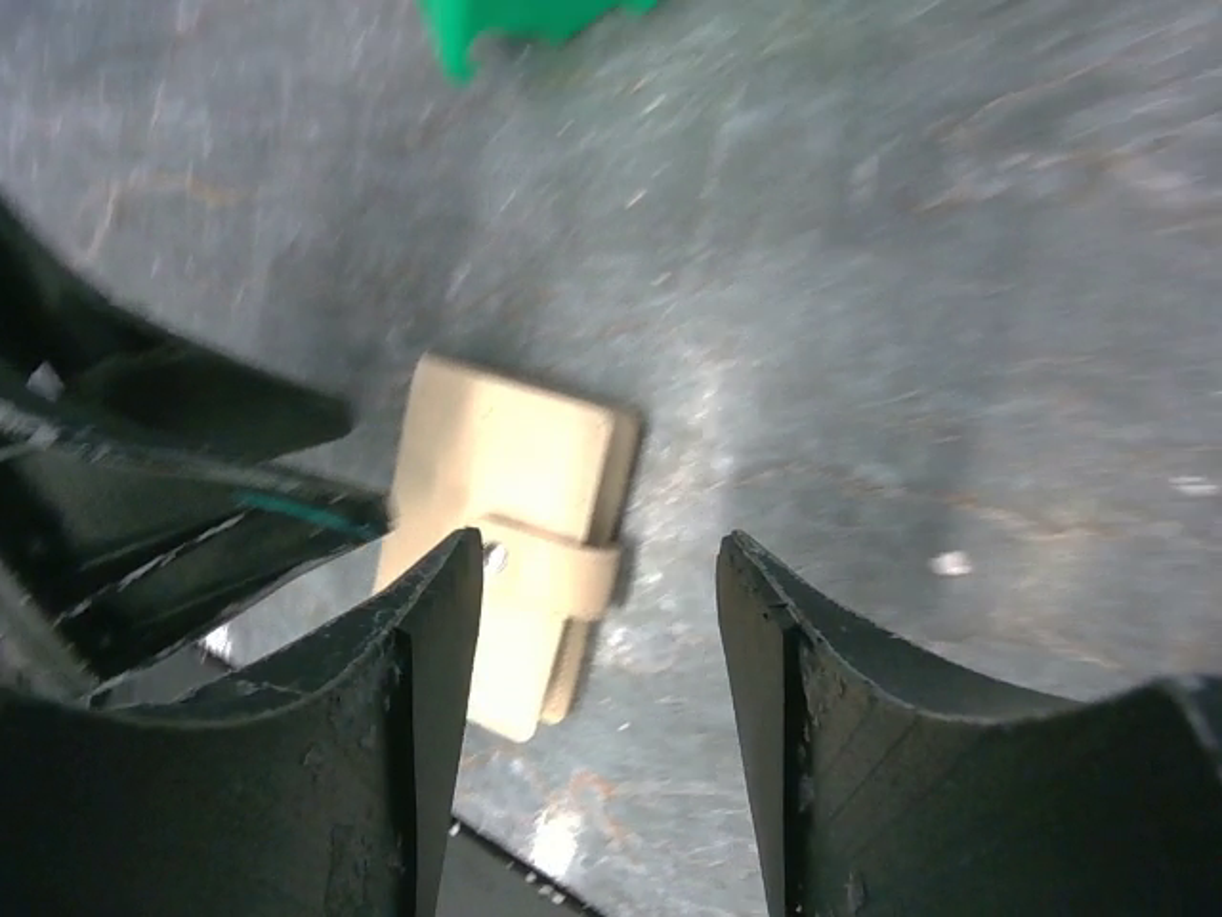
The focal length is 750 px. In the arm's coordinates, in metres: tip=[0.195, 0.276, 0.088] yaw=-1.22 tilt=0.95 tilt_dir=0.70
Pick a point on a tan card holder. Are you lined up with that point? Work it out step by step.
Tan card holder: at (524, 463)
Where the gripper would land, going straight down: (711, 516)
Gap right in the image ≈ -0.053 m
Gap up in the image ≈ 0.016 m
Image right, in the arm's axes = (cos(yaw), sin(yaw)) = (cos(-1.22), sin(-1.22)) = (0.344, -0.939)
Image up, in the arm's axes = (-sin(yaw), cos(yaw)) = (0.939, 0.344)
Move = gap right * image right + gap up * image up = -0.053 * (0.344, -0.939) + 0.016 * (0.939, 0.344) = (-0.003, 0.055) m
New position = tip + move = (0.195, 0.276) + (-0.003, 0.055) = (0.192, 0.331) m
Distance to move = sqrt((-0.003)^2 + 0.055^2) = 0.055 m
Lined up (within 0.02 m)? 0.055 >= 0.02, so no
